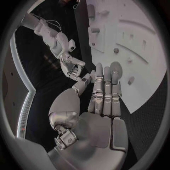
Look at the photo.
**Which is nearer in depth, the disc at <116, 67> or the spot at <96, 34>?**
the disc at <116, 67>

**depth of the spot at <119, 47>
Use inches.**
4.7 inches

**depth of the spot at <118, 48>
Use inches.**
5.0 inches

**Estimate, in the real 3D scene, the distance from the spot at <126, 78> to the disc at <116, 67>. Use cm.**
5.1 centimeters

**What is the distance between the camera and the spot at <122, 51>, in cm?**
11.6 centimeters

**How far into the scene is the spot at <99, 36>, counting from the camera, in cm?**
17.2 centimeters

